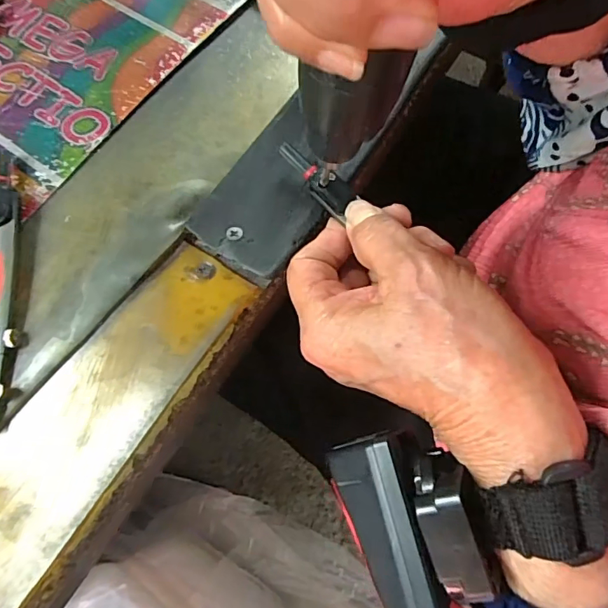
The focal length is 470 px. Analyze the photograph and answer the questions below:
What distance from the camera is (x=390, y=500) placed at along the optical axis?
0.518 feet

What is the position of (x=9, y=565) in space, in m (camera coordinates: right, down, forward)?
(-0.109, 0.096, 0.185)

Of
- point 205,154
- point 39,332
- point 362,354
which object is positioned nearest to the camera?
point 362,354

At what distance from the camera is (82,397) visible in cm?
20.0

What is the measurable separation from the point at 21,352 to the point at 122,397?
0.168 ft

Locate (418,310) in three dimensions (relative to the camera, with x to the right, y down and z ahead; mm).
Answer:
(37, 1, 154)

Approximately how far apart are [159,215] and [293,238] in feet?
0.21

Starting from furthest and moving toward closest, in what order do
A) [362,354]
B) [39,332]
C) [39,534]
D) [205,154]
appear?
[205,154] → [39,332] → [39,534] → [362,354]

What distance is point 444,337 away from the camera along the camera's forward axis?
14.9cm

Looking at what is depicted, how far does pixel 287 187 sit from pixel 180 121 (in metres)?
0.07

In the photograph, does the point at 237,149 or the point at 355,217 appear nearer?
the point at 355,217

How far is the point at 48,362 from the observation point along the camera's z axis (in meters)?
0.20

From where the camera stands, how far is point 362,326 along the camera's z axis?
166 mm

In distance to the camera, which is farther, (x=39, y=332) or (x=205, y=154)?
(x=205, y=154)

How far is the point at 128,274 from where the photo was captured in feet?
0.69

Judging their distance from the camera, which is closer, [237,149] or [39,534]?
[39,534]

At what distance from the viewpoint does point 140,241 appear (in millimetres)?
216

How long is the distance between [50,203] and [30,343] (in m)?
0.07

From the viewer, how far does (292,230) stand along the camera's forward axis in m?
0.21

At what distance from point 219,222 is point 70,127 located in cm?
10.4

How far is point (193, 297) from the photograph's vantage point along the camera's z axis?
0.699 feet

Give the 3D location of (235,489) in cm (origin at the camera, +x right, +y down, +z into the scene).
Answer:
(-11.1, 29.6, 79.0)
